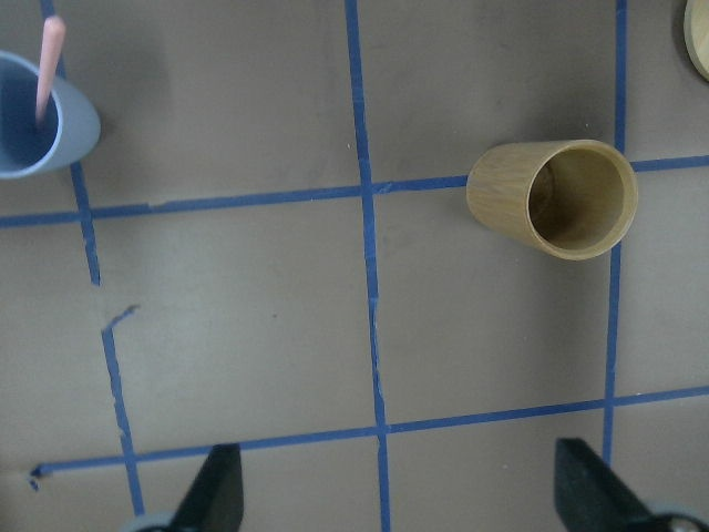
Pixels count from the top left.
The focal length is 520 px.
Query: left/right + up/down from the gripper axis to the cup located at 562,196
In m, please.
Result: 0.163m right, then 0.085m up.
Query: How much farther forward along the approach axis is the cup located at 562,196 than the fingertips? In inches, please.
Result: 11.6in.
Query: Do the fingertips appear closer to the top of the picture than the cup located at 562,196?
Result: No.
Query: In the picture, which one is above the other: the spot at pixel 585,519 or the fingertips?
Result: The fingertips.
